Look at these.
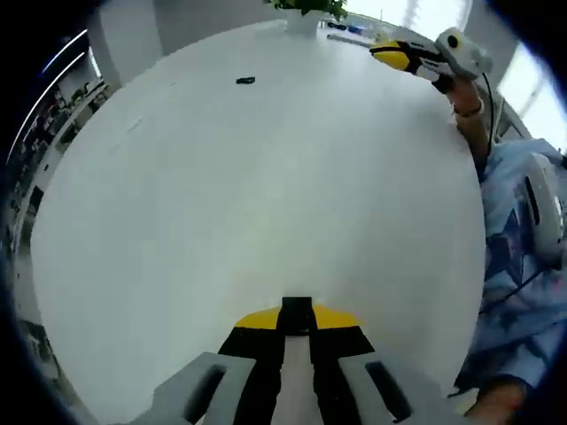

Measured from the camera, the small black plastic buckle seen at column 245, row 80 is 0.241 metres away.
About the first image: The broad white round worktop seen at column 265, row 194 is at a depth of 0.155 metres.
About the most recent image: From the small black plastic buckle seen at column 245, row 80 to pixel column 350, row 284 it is 0.326 metres.
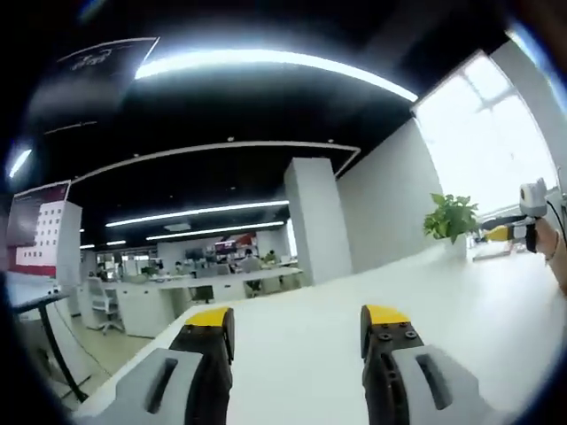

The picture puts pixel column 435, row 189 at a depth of 1.698 metres.
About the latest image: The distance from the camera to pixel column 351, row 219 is 3.402 metres.
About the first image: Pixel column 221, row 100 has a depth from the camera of 0.216 metres.
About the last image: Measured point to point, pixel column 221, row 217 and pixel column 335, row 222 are 2.937 metres apart.
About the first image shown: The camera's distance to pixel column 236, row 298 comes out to 0.123 metres.
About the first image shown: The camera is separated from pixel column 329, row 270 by 0.132 metres.
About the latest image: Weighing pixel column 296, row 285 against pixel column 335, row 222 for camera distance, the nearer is pixel column 335, row 222.
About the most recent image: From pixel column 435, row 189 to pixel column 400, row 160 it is 0.680 metres.
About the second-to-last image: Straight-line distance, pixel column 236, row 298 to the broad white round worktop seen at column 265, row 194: 0.085 metres.
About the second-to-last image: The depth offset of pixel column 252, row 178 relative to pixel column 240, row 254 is 0.026 metres.
